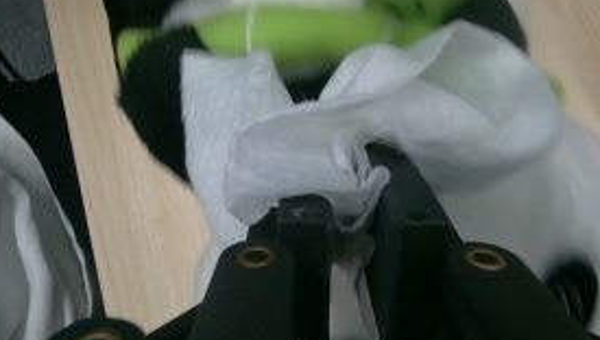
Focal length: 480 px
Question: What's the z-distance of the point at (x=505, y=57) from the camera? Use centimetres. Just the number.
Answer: 9.4

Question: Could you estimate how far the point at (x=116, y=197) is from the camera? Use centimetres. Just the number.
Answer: 22.9

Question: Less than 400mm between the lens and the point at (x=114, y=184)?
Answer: yes

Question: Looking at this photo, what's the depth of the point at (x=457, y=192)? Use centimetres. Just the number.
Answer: 9.8

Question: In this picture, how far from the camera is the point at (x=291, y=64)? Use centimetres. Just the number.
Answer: 11.3

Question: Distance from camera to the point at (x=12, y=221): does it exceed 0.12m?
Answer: yes

